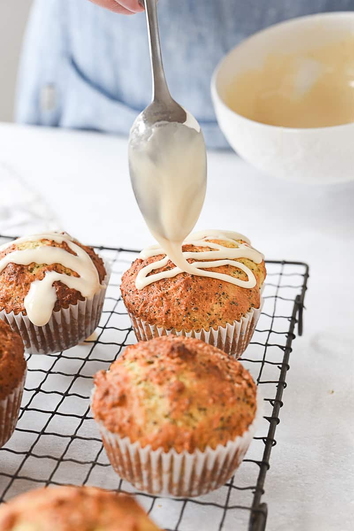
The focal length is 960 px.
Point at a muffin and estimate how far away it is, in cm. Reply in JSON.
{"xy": [175, 416], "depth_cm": 40.7}
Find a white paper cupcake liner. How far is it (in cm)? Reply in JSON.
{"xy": [176, 463], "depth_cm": 41.0}
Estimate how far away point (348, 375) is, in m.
0.517
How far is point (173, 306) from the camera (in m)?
0.484
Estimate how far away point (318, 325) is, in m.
0.561
